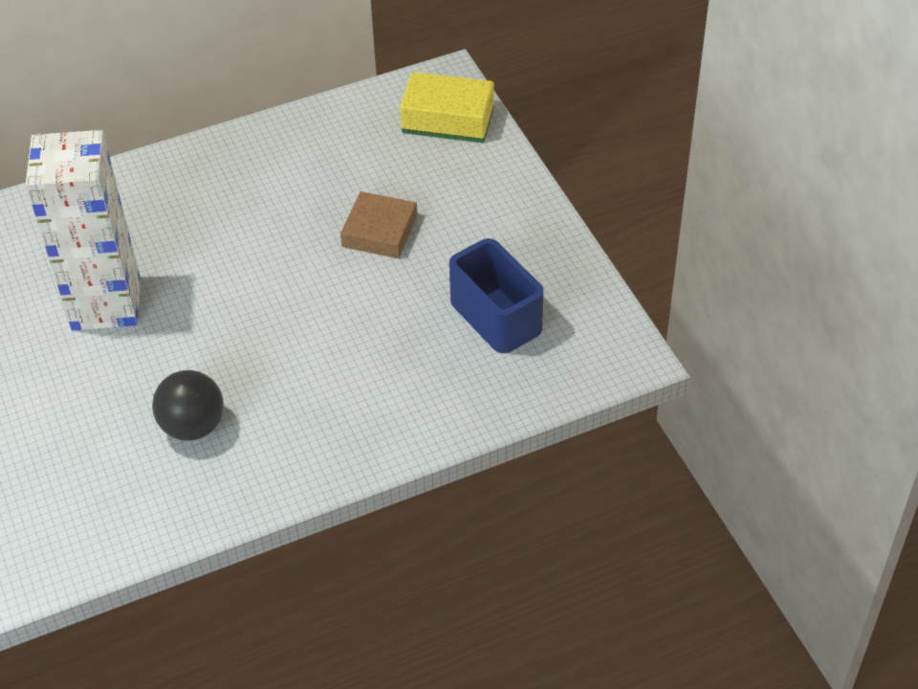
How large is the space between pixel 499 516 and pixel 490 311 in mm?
1059

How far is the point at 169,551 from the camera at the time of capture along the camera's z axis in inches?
57.27

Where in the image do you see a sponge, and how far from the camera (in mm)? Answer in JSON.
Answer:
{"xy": [447, 107], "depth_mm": 1766}

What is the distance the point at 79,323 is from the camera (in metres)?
1.62

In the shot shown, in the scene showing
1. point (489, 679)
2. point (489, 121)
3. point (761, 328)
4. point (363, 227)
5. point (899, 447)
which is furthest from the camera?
point (489, 679)

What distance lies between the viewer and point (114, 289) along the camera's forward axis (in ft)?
5.19

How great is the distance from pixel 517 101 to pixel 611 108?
0.19 metres

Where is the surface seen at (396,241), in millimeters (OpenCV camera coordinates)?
(-65, -106, 1664)

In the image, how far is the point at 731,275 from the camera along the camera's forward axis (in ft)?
7.30

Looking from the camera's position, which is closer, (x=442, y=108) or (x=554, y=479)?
(x=442, y=108)

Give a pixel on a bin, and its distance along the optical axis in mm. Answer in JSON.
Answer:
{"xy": [496, 295], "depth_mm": 1639}

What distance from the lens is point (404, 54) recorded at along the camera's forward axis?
10.813 feet

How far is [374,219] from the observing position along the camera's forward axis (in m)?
1.69

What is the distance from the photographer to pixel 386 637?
95.96 inches

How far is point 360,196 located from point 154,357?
0.28 metres

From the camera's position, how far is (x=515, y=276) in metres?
1.60

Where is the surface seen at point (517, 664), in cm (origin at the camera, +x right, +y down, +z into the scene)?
(8.8, 47.7, 240.5)

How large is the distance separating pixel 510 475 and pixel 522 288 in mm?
1061

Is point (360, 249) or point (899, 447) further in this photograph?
point (899, 447)
